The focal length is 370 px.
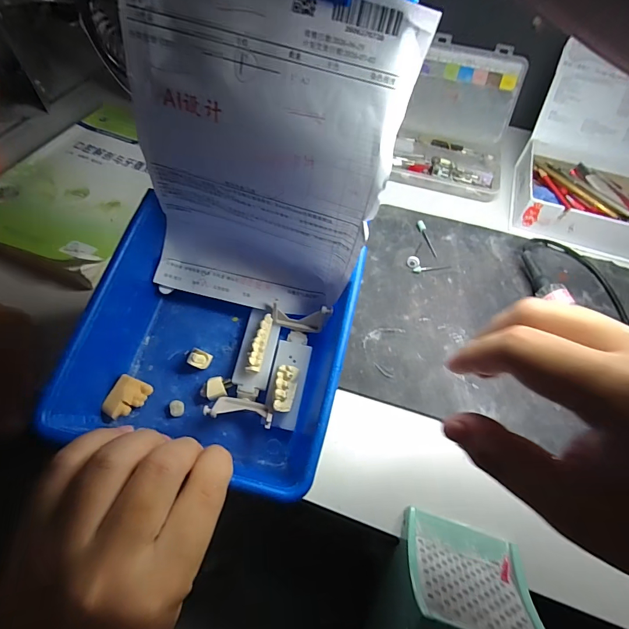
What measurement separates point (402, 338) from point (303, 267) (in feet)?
0.408

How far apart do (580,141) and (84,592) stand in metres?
0.639

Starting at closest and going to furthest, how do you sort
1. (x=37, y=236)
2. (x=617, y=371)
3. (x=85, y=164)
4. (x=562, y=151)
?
1. (x=617, y=371)
2. (x=37, y=236)
3. (x=85, y=164)
4. (x=562, y=151)

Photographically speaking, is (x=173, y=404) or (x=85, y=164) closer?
(x=173, y=404)

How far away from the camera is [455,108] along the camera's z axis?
1.701 feet

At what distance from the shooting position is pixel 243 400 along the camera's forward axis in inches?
10.35

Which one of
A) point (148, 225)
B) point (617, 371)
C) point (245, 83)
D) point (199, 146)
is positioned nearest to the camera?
point (617, 371)

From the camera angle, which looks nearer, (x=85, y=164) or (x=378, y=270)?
(x=378, y=270)

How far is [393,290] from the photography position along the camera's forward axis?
0.375m

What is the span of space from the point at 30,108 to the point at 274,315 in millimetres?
502

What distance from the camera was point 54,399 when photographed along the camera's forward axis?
0.672 ft

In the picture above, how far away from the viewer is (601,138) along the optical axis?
47.2 cm

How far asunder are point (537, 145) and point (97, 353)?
0.543 m

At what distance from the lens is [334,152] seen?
0.624ft

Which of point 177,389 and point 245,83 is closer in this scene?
point 245,83

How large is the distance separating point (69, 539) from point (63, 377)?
9.1 cm

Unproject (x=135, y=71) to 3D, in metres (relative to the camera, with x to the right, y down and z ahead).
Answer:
(-0.093, -0.126, 0.192)

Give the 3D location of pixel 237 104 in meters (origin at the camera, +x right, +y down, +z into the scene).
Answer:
(-0.039, -0.107, 0.190)

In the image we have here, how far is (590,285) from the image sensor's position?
39.7 centimetres

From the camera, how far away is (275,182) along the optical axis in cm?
21.2

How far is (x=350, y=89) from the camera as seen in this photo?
0.176 metres

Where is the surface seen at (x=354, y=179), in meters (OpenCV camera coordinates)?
(0.021, -0.071, 0.196)

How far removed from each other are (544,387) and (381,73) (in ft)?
0.503
